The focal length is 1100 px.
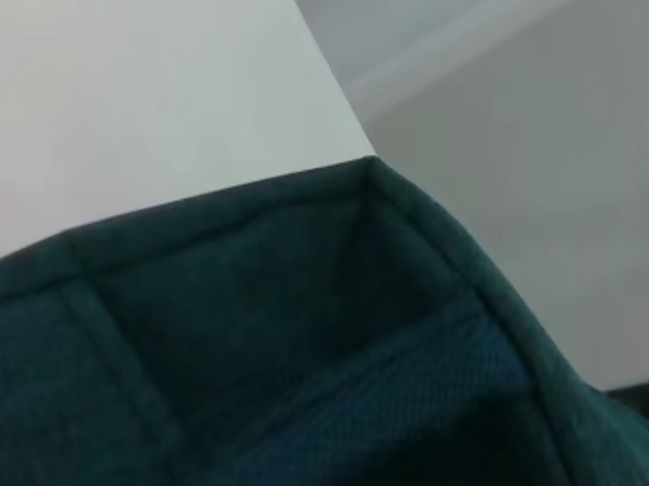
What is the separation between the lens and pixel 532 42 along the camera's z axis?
4.807ft

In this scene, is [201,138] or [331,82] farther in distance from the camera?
[331,82]

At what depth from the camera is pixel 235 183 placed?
619 mm

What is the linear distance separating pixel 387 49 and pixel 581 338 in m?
0.61

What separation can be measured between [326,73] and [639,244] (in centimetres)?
85.1

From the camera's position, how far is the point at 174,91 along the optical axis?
60.6cm

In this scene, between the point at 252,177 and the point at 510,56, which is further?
the point at 510,56

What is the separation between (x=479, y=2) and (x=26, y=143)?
0.87 m

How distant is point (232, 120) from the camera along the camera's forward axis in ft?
2.15

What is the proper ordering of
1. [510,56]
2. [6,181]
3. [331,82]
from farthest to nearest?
[510,56] → [331,82] → [6,181]

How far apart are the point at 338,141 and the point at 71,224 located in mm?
361

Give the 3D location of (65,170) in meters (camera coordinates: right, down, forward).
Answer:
(-0.111, -0.031, 0.479)

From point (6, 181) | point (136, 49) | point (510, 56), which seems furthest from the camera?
point (510, 56)

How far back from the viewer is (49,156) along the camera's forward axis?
474 mm

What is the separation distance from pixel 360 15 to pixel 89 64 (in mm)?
582

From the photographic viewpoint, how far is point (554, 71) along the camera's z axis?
147.3 centimetres

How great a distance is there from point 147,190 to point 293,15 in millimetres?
347

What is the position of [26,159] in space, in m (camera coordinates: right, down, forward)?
(-0.122, -0.034, 0.458)

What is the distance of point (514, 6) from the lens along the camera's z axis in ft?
4.37

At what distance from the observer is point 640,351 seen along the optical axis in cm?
163.3

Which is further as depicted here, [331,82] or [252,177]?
[331,82]

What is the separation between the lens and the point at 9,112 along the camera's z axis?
0.46 m

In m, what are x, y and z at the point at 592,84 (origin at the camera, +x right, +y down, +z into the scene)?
(0.361, -0.215, 1.469)
